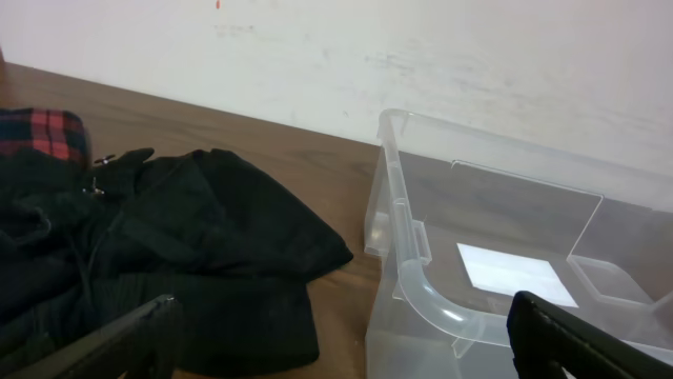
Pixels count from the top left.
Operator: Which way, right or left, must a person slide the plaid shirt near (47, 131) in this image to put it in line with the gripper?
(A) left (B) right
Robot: (B) right
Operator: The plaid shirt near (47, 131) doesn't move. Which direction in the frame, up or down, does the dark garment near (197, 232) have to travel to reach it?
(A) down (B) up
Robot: (B) up
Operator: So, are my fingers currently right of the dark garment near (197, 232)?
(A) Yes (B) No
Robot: (A) Yes
